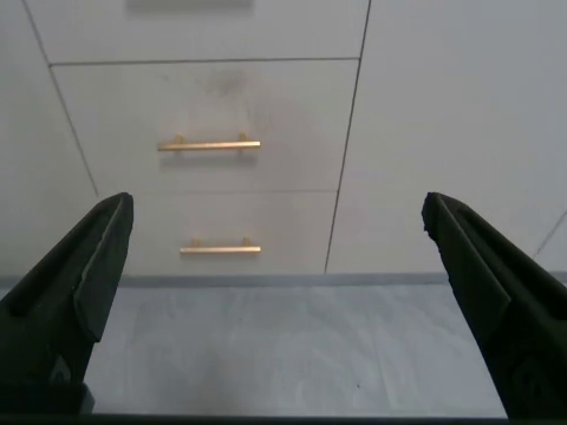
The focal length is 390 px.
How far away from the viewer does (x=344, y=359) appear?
0.755 meters

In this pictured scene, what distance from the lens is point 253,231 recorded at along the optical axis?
2.367 ft

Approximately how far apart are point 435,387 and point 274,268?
0.370 meters

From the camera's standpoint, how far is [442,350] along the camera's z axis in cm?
77.2

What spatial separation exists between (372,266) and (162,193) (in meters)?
0.458

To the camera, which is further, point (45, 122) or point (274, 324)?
point (274, 324)

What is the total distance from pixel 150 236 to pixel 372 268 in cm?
46.3

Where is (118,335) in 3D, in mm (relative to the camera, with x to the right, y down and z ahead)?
(-344, 258, 774)

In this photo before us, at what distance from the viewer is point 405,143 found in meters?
0.595

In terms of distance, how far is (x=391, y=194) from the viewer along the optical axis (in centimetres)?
67.0

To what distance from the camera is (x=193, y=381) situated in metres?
0.713

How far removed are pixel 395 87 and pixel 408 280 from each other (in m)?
0.492

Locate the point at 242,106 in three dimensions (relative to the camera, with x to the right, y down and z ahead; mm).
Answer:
(-57, -147, 532)

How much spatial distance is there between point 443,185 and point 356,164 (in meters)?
0.162

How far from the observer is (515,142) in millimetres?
604

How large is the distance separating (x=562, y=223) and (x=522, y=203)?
0.398 feet

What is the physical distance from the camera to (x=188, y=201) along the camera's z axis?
0.655 m

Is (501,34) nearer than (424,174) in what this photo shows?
Yes

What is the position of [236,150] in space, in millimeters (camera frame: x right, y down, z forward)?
(-72, -95, 585)

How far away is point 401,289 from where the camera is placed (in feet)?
2.853
